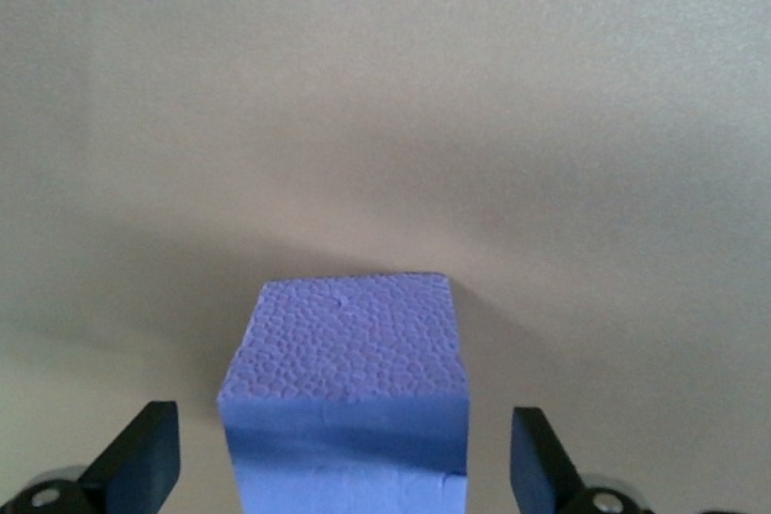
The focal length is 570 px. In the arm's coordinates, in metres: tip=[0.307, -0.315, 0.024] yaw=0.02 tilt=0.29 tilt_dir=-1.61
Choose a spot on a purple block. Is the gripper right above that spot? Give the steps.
Purple block: at (349, 412)
Going straight down, the gripper lands at: (345, 435)
Error right in the image ~ 0.004 m
Error up in the image ~ 0.028 m
Image right, in the arm's axes = (cos(yaw), sin(yaw)) = (cos(0.02), sin(0.02)) = (1.000, 0.020)
Image up, in the arm's axes = (-sin(yaw), cos(yaw)) = (-0.020, 1.000)
Move = error right * image right + error up * image up = 0.004 * (1.000, 0.020) + 0.028 * (-0.020, 1.000) = (0.003, 0.028) m
New position = tip + move = (0.307, -0.315) + (0.003, 0.028) = (0.310, -0.287) m
Distance to move = sqrt(0.003**2 + 0.028**2) = 0.028 m
Lined up (within 0.02 m)? 0.028 >= 0.02, so no
